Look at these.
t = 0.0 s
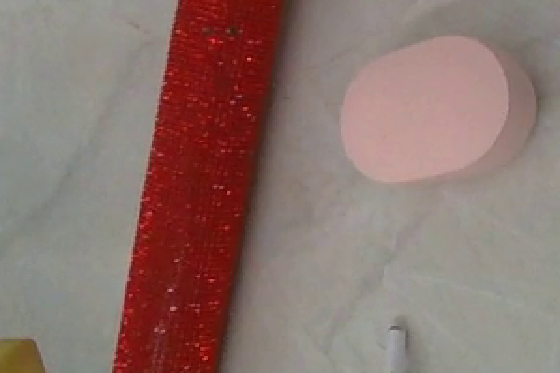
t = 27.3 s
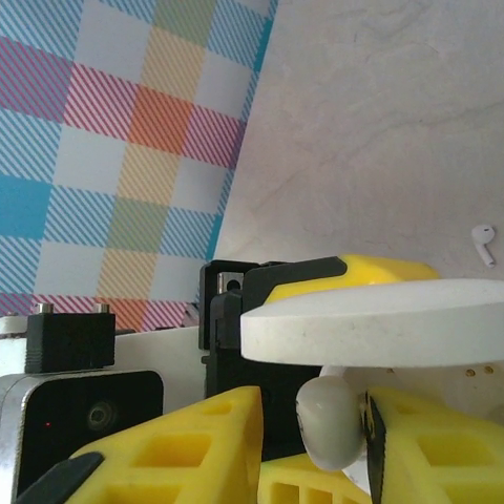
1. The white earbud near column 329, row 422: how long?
1.8 centimeters.
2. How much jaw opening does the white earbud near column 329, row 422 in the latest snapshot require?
1.3 centimeters.
